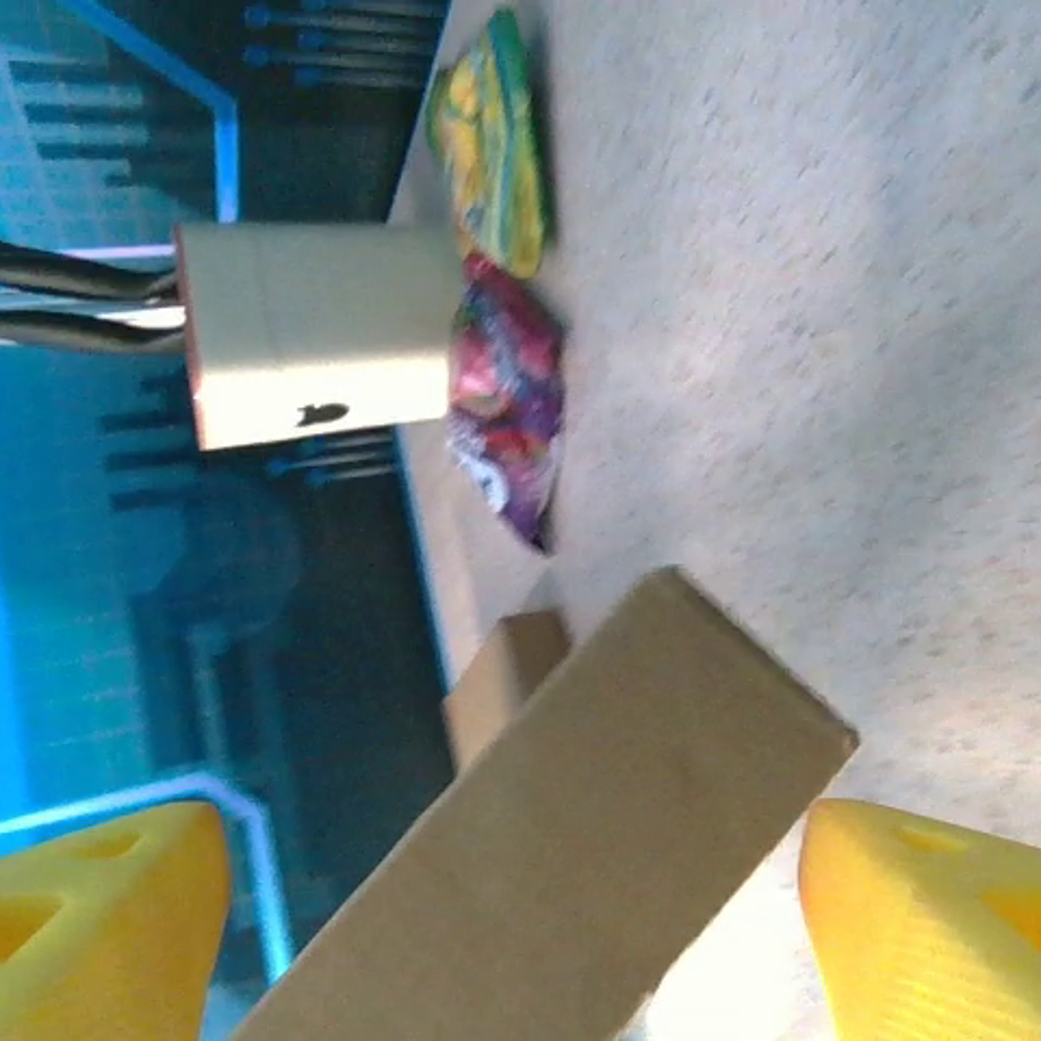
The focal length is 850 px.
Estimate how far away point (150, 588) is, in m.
0.855
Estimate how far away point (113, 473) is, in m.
0.871
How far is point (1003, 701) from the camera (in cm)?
24.4
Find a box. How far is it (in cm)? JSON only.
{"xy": [547, 890], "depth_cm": 12.0}
